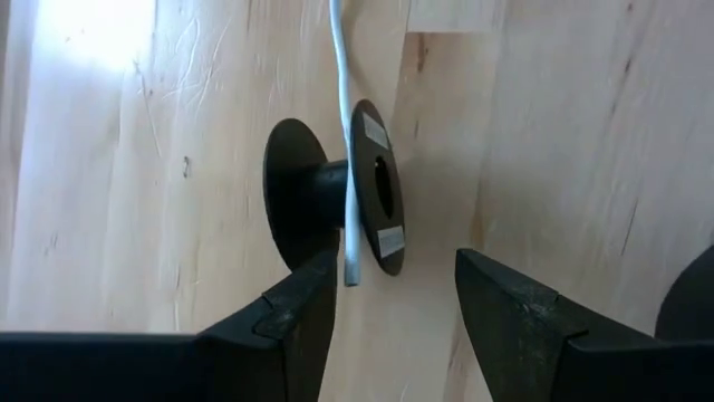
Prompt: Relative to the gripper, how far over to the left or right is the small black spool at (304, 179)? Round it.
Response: 3 cm to the left

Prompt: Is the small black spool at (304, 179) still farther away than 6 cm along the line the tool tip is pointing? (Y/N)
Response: N

